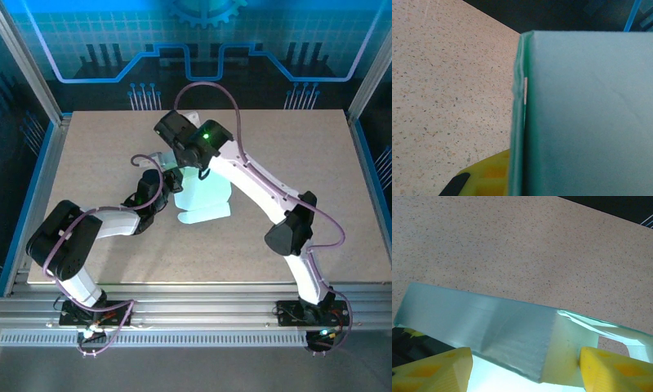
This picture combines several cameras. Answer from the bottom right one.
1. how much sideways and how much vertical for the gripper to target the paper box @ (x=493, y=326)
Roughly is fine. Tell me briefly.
Move the gripper 2 centimetres to the left and 1 centimetre up.
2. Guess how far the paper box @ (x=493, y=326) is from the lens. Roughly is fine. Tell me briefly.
Estimated at 10 centimetres.
